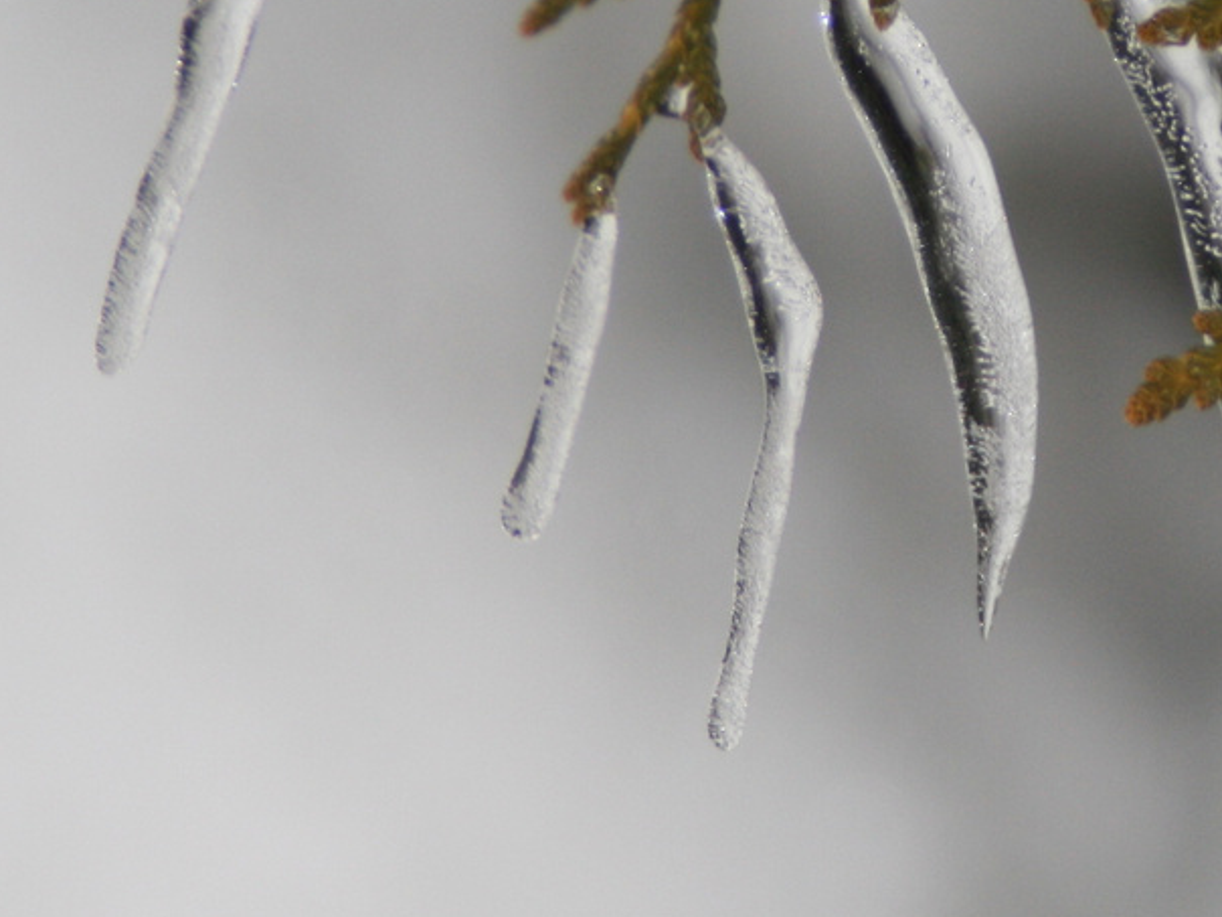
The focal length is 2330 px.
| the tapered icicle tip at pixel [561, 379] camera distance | 127 millimeters. |
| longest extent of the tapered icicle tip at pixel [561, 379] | 19 millimeters. |
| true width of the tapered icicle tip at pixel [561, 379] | 2 millimeters. |
